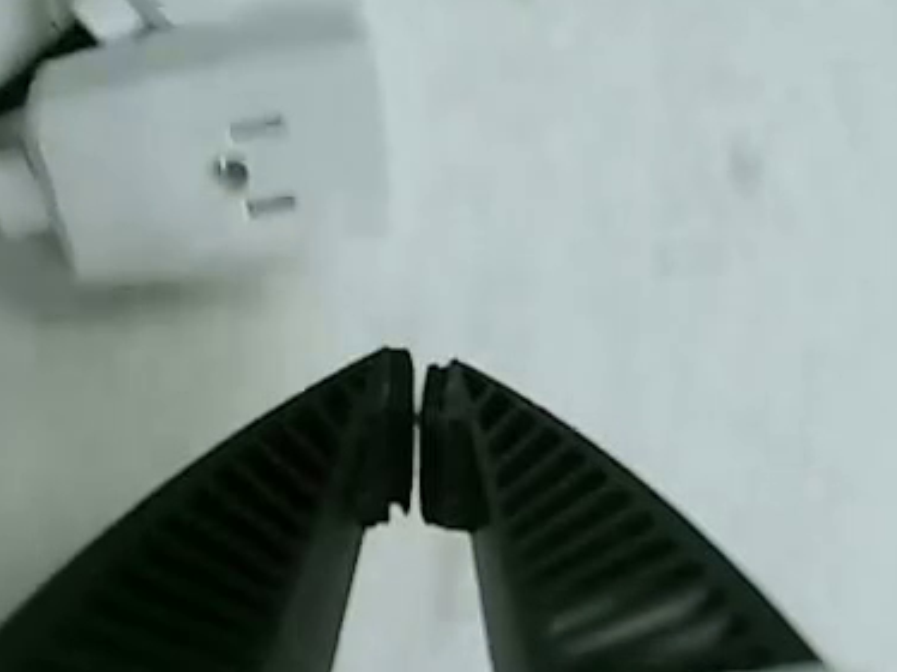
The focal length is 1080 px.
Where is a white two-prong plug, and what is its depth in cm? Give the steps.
Location: (183, 152)
Edges: (160, 31), (209, 273)
Size in pixels = sqrt((209 - 160)^2 + (273 - 31)^2) = 247 px
Actual size ≈ 3.4 cm
Distance from the camera = focal length * actual size / size in pixels = 1080 * 3.4 / 247 = 14.9 cm
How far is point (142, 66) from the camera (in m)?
0.141
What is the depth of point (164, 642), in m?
0.085
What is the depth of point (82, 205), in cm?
14.3
